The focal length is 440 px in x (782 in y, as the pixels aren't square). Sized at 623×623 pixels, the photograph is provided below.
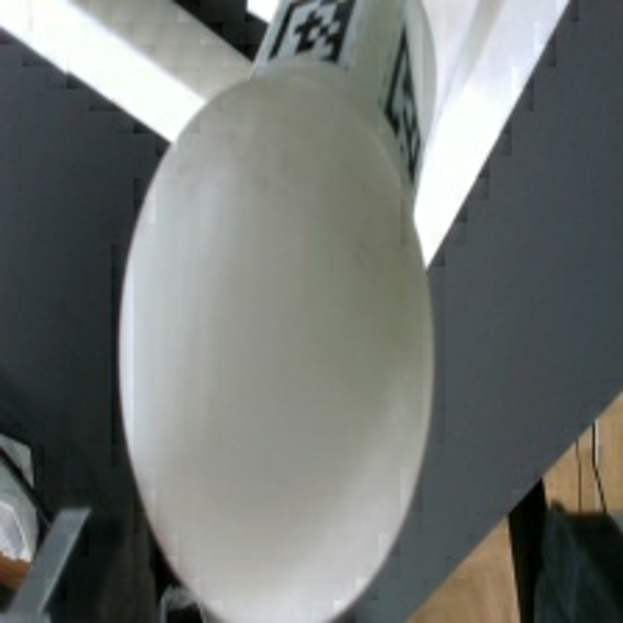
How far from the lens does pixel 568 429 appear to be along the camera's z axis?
12.13 inches

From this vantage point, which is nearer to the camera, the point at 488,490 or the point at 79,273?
the point at 79,273

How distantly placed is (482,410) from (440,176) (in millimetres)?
149

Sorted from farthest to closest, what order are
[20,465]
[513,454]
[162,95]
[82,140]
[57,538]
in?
[20,465]
[513,454]
[82,140]
[162,95]
[57,538]

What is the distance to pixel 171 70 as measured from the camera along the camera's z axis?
18.7cm

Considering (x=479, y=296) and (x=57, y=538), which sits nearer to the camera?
(x=57, y=538)

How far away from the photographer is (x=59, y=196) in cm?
26.3

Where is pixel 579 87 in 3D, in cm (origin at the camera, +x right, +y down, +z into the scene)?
(12.2, -5.7, 20.4)

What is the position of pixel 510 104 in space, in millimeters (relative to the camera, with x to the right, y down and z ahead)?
(77, -45, 175)

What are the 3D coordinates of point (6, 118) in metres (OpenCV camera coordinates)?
(-0.171, -0.059, 0.242)

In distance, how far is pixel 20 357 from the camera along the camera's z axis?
0.337 meters

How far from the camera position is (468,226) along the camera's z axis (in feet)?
0.797

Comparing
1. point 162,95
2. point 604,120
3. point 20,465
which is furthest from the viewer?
point 20,465

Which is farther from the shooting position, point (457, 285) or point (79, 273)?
point (79, 273)

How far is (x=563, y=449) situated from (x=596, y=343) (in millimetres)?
65

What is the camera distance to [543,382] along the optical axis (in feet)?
0.952

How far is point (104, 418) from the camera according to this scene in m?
0.361

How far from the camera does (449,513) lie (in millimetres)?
369

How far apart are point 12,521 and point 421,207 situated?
0.398 m

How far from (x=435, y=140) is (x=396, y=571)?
29.9 centimetres

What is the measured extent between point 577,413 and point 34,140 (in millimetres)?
352

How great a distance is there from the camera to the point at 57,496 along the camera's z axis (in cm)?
42.7
